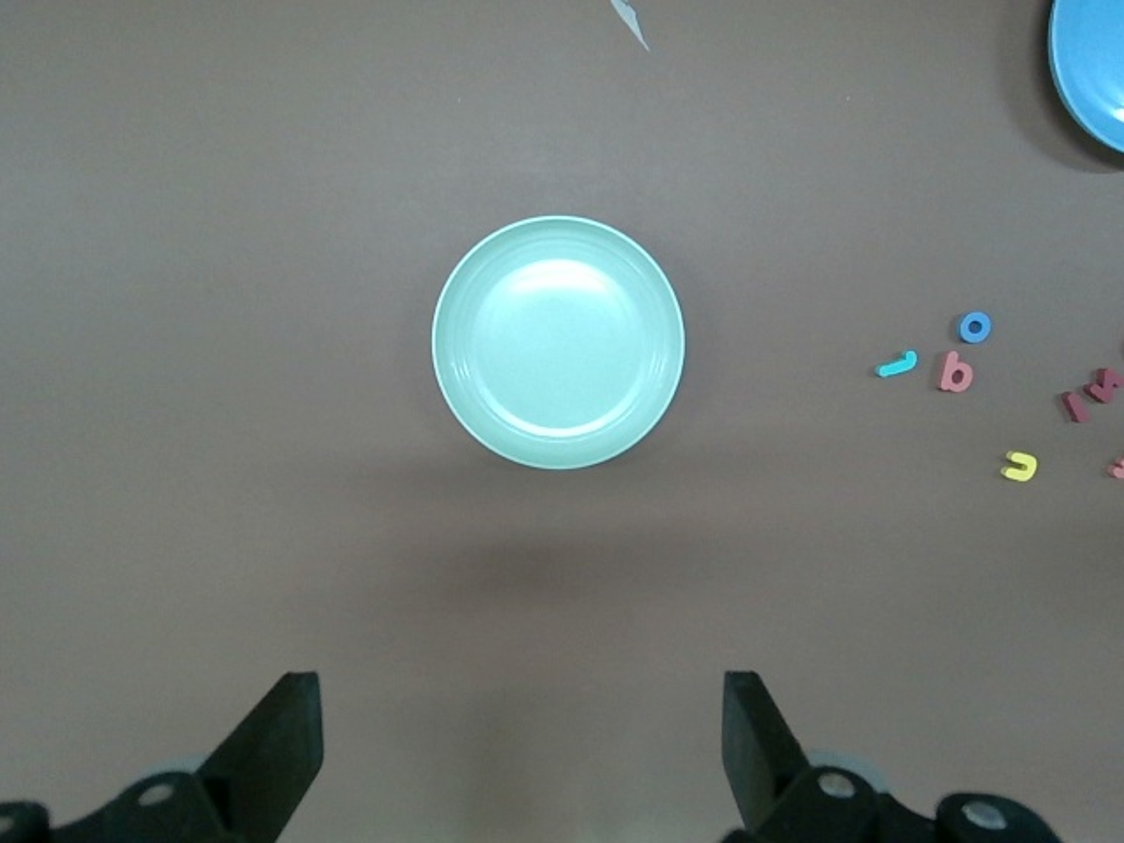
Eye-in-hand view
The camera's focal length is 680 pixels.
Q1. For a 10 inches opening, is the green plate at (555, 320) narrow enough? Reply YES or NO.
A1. YES

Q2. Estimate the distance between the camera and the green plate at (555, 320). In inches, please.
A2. 21.6

